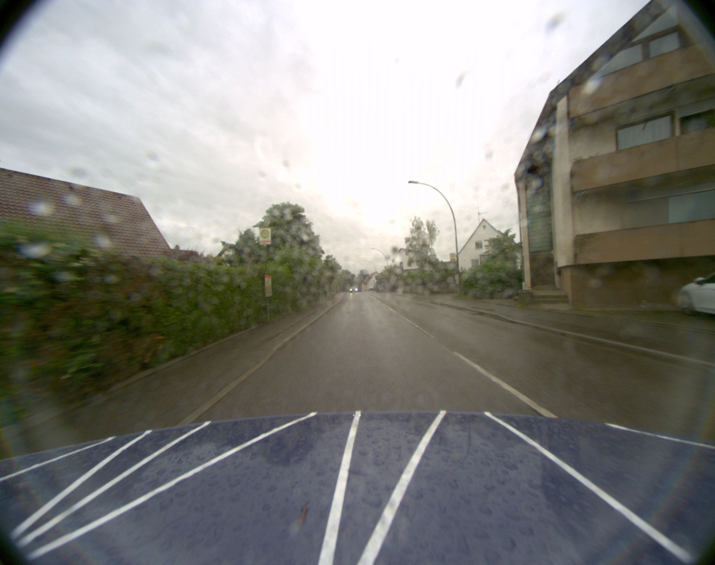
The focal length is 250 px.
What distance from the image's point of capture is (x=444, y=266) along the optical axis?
52704 mm

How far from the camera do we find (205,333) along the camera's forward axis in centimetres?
580

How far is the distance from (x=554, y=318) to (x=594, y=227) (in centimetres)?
396

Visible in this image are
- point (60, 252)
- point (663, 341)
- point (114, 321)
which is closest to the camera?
point (60, 252)

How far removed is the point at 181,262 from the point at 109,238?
1103cm

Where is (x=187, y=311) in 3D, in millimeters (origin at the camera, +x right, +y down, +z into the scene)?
(-3531, 543, 5173)

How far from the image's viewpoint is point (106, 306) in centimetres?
382

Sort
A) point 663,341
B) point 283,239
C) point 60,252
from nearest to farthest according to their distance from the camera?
point 60,252, point 663,341, point 283,239

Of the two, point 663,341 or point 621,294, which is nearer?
point 663,341

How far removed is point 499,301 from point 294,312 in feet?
42.4

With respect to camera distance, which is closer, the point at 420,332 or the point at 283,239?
the point at 420,332

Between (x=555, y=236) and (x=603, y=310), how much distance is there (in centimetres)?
635

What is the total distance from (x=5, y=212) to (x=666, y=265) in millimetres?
27844

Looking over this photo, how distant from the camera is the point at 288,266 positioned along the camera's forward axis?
14.1 m

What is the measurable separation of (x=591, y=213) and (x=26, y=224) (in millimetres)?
25066

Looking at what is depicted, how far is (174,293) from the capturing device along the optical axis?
15.8ft

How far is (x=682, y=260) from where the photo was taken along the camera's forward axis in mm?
7807

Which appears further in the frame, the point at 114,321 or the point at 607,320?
the point at 607,320

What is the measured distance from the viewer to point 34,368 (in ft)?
10.8

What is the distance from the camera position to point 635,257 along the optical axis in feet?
27.6

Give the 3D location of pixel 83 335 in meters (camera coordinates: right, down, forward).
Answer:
(-3.54, 0.65, 3.22)

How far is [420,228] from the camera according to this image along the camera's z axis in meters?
48.5

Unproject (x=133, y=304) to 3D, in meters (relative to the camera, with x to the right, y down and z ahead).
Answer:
(-3.58, 0.31, 3.98)
